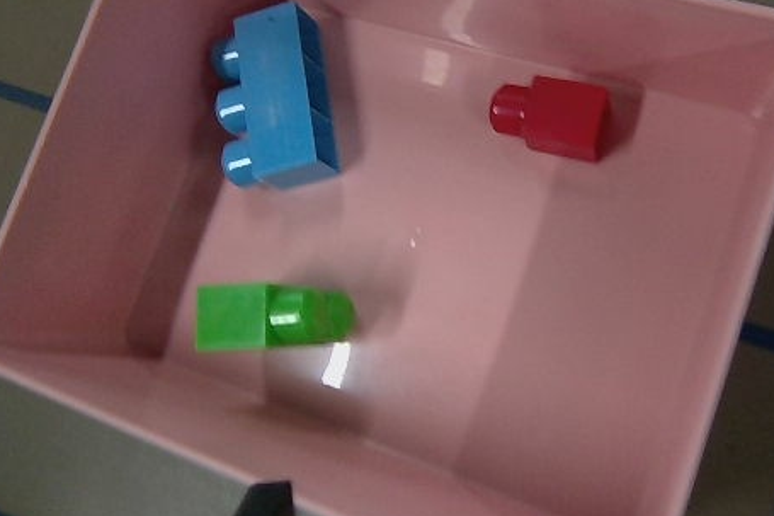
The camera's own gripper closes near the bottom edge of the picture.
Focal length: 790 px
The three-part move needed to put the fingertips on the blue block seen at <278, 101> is 11.8 centimeters left, 8.7 centimeters up and 27.9 centimeters forward.
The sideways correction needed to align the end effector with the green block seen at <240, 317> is 12.6 centimeters left.
